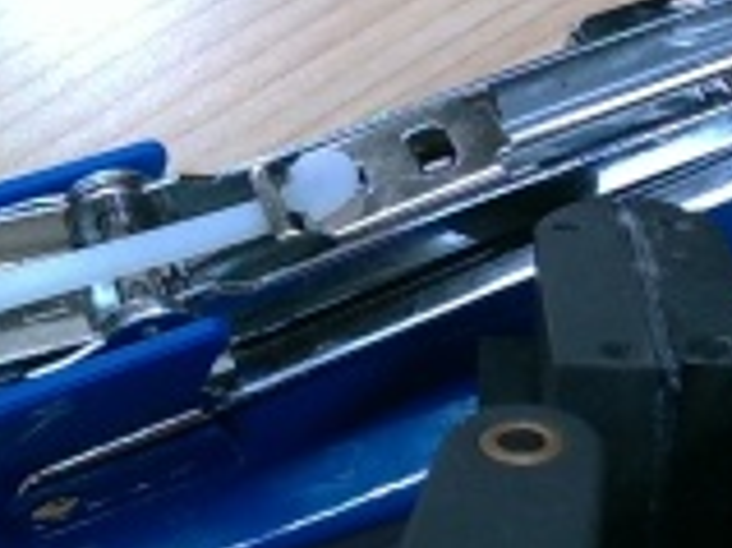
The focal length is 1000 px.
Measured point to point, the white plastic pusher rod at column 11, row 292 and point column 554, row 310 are five centimetres apart.
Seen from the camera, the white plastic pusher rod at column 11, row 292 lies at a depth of ten centimetres.
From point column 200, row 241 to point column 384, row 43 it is seven centimetres.
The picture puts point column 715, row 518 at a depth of seven centimetres.
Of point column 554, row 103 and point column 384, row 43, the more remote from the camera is point column 384, row 43.
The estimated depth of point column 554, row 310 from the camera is eight centimetres.
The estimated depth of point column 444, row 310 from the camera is eleven centimetres.
